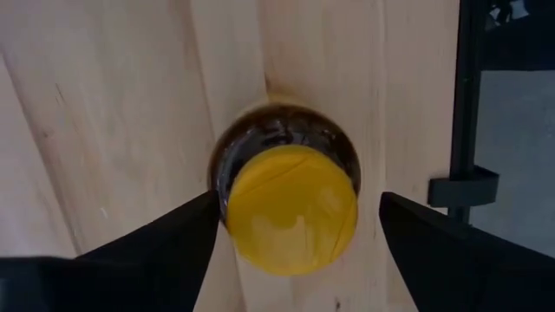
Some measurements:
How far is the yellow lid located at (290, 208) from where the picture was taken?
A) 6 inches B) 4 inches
B)
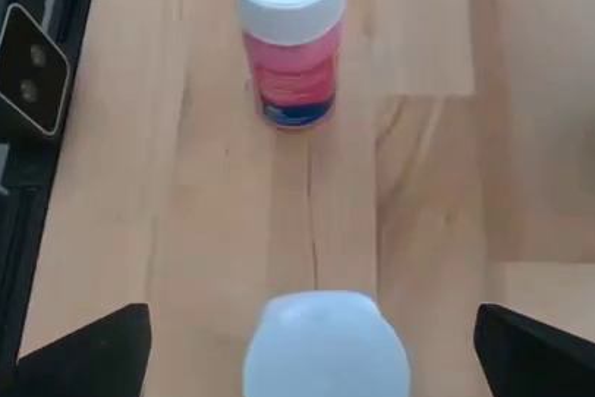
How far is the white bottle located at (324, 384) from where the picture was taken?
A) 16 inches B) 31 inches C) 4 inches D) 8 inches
C)
